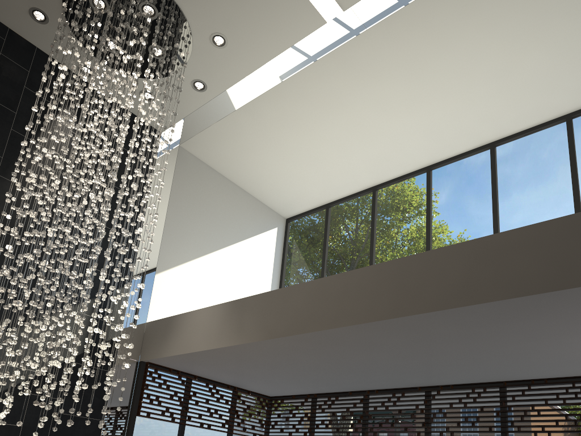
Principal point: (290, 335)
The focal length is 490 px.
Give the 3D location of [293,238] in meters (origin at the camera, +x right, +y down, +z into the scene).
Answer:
(0.04, -1.64, 8.28)

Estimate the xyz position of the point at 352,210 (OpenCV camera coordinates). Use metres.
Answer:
(0.95, -1.93, 7.56)

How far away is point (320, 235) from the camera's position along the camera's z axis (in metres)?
7.87

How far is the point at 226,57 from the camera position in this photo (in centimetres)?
538

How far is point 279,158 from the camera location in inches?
273

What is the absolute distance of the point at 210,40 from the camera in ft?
17.0

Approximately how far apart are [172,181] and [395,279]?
4.11 metres

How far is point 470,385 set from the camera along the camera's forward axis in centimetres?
555

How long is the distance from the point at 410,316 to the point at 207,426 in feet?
12.3

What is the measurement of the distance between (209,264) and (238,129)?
1.86m

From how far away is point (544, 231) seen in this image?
3.16m

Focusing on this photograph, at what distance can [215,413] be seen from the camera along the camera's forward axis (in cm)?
659

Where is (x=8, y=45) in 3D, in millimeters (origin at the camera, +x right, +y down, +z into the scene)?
(-3015, -3095, 5226)

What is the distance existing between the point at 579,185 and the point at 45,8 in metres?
5.96

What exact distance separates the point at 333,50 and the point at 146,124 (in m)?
2.17

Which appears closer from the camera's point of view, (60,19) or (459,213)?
(60,19)

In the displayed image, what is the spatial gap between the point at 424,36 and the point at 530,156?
201cm

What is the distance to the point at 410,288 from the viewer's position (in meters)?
3.71

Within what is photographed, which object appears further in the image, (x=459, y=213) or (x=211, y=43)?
(x=459, y=213)

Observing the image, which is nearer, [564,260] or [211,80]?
[564,260]

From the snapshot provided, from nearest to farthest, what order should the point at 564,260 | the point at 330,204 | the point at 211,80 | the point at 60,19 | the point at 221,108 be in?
the point at 564,260
the point at 60,19
the point at 211,80
the point at 221,108
the point at 330,204

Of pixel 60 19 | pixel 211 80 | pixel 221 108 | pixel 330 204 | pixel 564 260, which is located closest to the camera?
pixel 564 260

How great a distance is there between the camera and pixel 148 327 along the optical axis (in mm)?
6020
